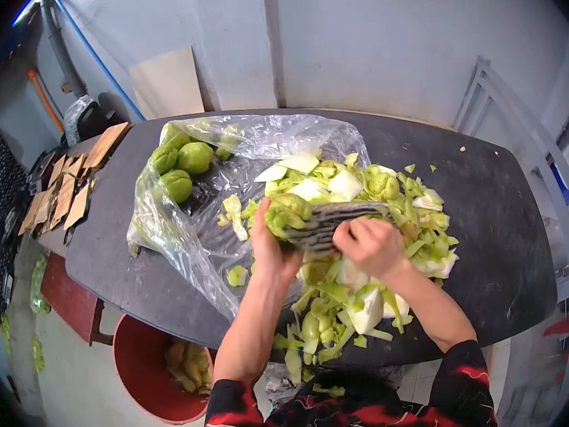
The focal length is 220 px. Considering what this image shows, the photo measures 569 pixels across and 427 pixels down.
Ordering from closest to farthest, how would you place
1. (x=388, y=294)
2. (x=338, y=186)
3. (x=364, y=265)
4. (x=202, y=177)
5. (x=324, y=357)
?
(x=364, y=265), (x=324, y=357), (x=388, y=294), (x=338, y=186), (x=202, y=177)

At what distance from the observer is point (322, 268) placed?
0.39m

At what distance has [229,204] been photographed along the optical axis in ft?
1.71

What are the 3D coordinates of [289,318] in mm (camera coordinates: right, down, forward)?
(8, 199, 381)

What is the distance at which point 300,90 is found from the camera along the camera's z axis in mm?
1345

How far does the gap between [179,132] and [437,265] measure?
0.72 metres

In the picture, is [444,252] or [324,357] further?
[444,252]

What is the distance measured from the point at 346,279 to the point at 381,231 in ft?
0.42

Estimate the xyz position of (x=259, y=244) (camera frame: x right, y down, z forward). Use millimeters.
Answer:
(-35, 44, 302)

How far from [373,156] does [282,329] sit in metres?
0.51

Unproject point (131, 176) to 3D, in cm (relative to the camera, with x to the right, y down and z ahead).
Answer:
(-54.1, -12.9, 62.3)

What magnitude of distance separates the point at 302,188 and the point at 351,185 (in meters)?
0.11

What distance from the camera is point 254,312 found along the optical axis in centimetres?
29.8

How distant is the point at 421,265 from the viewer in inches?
14.79

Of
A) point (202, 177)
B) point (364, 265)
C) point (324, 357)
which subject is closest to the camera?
point (364, 265)

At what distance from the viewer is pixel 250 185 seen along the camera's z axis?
55.6 centimetres

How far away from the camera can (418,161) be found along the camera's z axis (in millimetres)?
550

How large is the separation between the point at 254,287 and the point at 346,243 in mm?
144

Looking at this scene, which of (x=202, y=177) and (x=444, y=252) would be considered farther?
(x=202, y=177)

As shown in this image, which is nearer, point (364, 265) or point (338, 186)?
point (364, 265)

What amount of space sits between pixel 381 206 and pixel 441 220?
8.27 inches

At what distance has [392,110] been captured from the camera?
1.28 metres

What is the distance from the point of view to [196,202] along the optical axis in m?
0.55
